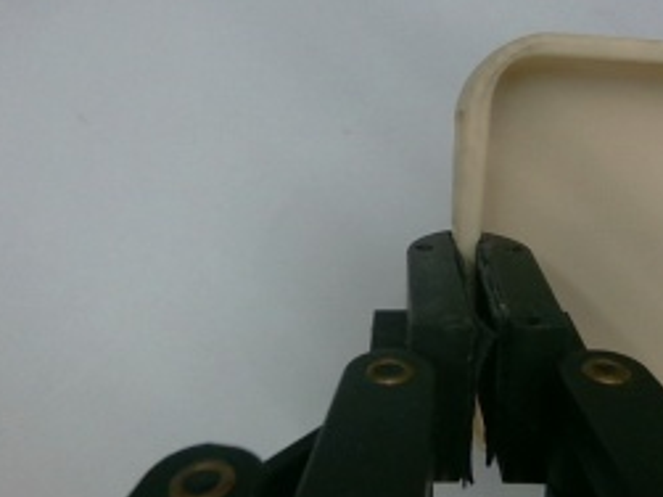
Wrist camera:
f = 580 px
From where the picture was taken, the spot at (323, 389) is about 17.9 centimetres away.
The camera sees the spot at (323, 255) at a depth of 18.9 centimetres.
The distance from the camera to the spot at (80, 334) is 19.0 centimetres.
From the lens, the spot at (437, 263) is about 8.0 centimetres away.
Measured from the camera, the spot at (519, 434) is 6.6 centimetres away.
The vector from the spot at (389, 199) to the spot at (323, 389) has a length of 6.5 centimetres.
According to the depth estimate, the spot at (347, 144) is 19.8 centimetres from the camera.
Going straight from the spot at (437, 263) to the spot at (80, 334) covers 14.5 centimetres.
